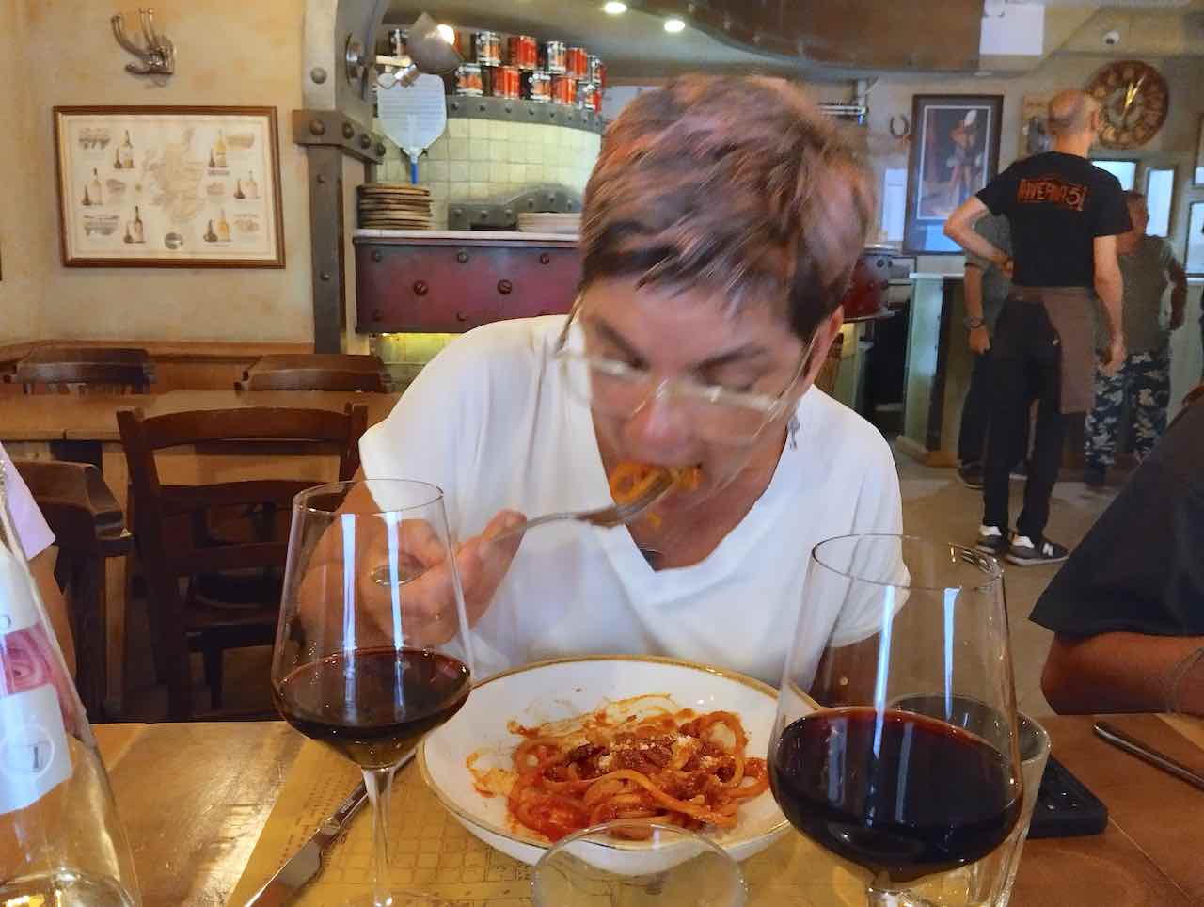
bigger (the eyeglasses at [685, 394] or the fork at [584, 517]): The fork.
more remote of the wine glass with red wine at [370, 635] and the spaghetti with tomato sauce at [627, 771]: The spaghetti with tomato sauce.
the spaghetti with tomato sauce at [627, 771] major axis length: 152 mm.
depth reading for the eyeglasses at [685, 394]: 772 mm.
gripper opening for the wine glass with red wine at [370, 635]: 85 mm.
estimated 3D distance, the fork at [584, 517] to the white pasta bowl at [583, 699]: 144 mm.
